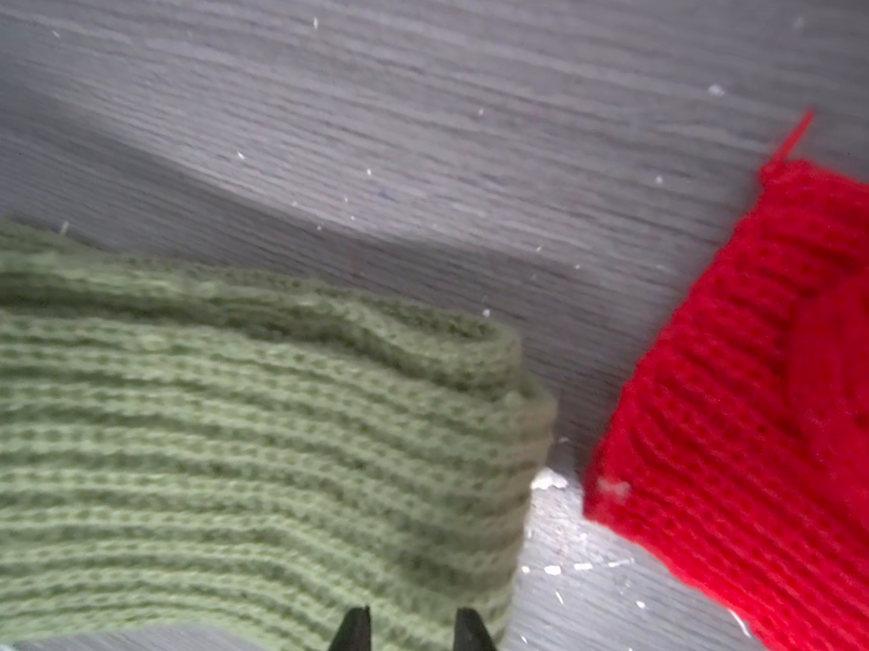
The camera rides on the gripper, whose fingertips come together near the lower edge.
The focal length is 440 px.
(1) Should the TCP slide left or right to align with the red knitted scarf near x=866, y=425?
Solution: Right
(2) Is the red knitted scarf near x=866, y=425 higher or lower than the gripper's aim point in the wrist camera, and by what distance?
Solution: Up: 4.6 cm
